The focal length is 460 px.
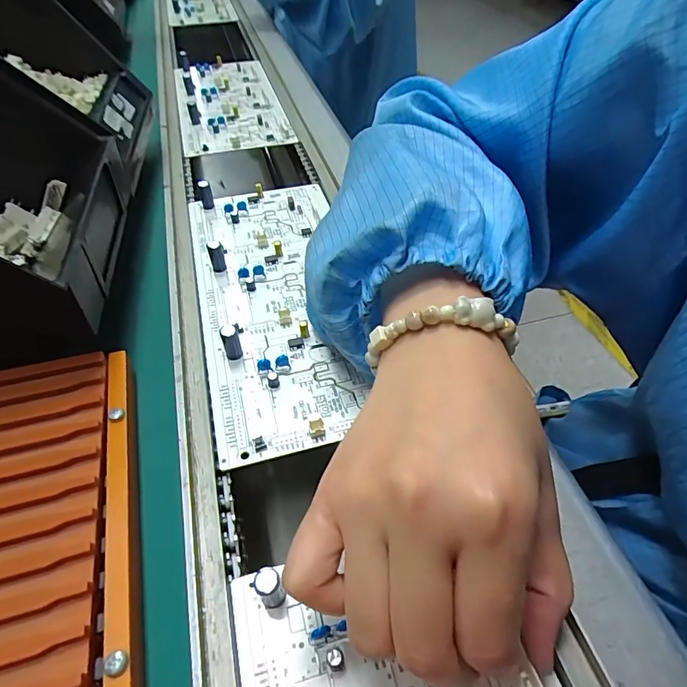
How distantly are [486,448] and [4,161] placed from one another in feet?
1.115

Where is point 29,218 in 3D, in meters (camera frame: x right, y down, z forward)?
(-0.205, -0.081, 0.304)

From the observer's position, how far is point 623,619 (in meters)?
0.172

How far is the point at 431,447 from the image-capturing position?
143mm

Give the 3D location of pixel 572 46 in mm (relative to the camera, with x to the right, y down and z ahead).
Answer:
(116, -150, 235)

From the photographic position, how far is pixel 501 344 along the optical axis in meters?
0.188

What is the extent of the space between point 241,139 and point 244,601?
16.70 inches

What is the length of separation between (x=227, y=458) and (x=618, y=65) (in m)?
0.259

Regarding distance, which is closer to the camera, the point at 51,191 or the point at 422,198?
the point at 422,198

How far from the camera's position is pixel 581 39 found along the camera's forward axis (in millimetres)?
231

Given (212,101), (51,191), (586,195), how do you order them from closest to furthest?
(586,195), (51,191), (212,101)

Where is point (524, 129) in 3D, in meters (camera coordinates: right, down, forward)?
(0.098, -0.116, 0.251)

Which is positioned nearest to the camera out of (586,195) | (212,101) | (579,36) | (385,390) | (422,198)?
(385,390)

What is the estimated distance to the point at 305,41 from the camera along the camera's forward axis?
2.367ft

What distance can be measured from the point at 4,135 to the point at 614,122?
0.347m

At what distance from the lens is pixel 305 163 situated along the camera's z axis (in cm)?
44.2

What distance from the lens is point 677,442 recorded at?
21.6 centimetres

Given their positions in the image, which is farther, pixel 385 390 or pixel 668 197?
pixel 668 197

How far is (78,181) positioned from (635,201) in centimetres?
32.1

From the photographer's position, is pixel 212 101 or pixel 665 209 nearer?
pixel 665 209

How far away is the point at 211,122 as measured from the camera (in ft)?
1.573

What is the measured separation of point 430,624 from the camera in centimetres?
13.2

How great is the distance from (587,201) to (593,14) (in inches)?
3.56
